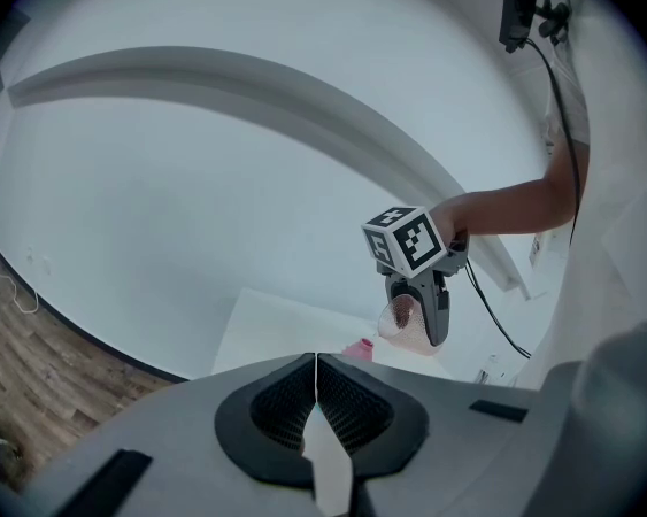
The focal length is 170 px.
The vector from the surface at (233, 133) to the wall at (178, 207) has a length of 322 millimetres.
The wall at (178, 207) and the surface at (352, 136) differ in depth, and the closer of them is the wall at (178, 207).
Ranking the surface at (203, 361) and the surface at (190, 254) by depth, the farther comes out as the surface at (203, 361).
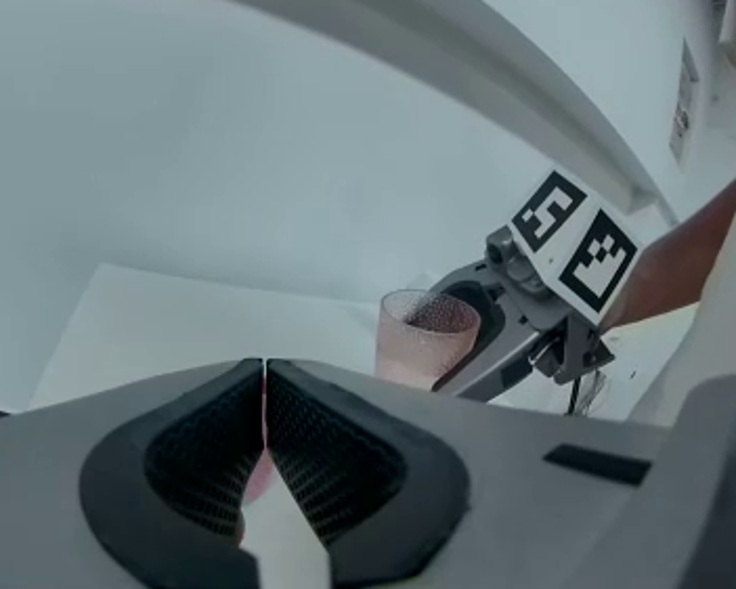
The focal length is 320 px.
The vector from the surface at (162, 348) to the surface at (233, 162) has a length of 369 millimetres.
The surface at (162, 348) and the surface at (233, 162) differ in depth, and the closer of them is the surface at (162, 348).
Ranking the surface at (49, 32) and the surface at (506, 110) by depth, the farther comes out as the surface at (506, 110).
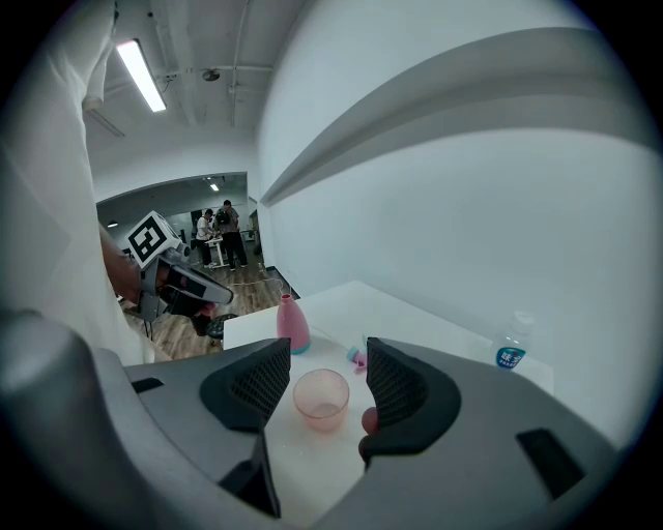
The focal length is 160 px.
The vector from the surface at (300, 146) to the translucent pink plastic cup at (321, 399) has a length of 1100 millimetres.
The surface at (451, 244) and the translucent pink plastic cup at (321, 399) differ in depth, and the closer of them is the translucent pink plastic cup at (321, 399).
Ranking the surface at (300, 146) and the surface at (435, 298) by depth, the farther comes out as the surface at (300, 146).
